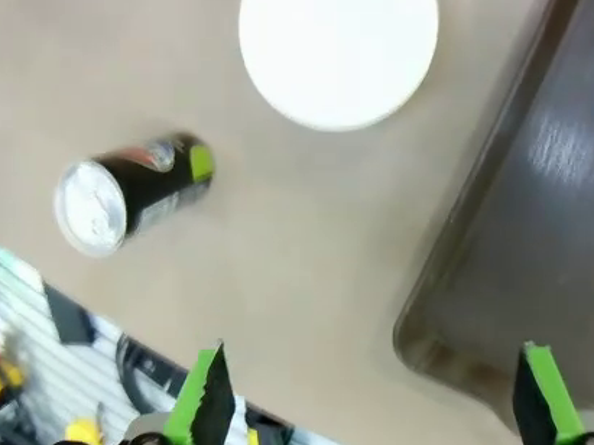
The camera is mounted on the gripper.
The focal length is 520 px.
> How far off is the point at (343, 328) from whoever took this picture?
38.2 centimetres
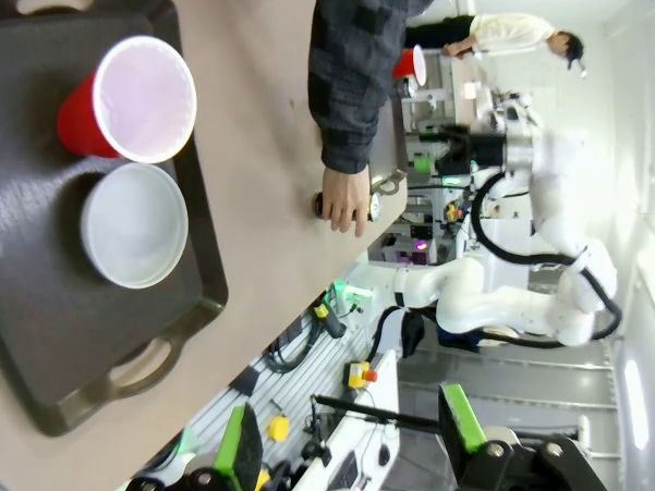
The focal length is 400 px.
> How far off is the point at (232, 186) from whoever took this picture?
53.3 centimetres
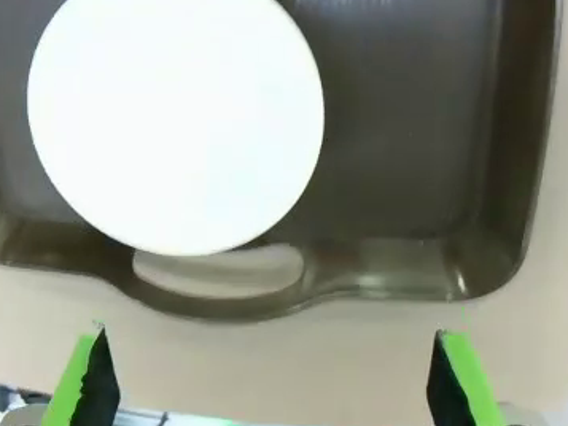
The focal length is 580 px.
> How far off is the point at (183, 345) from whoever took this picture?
32.0 centimetres
